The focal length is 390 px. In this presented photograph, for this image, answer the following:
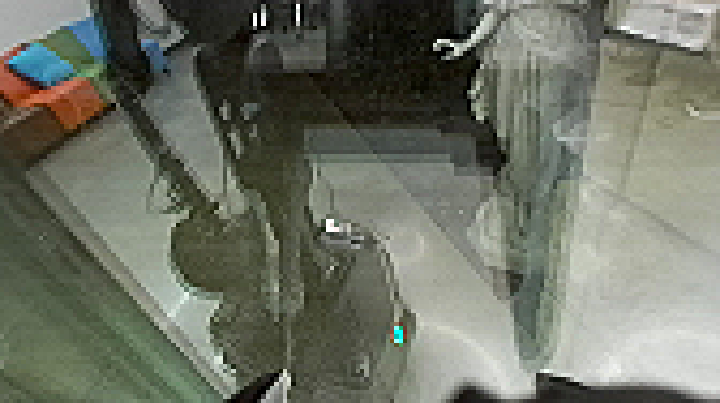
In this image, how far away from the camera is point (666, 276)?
1429mm

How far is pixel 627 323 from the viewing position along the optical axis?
129.6 cm

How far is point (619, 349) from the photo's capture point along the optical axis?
1.232 metres

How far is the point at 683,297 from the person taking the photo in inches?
53.19

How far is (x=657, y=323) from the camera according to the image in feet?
4.225

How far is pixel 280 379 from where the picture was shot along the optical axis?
0.418 ft

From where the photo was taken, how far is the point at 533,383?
115.1cm

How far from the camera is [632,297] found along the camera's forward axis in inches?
53.96
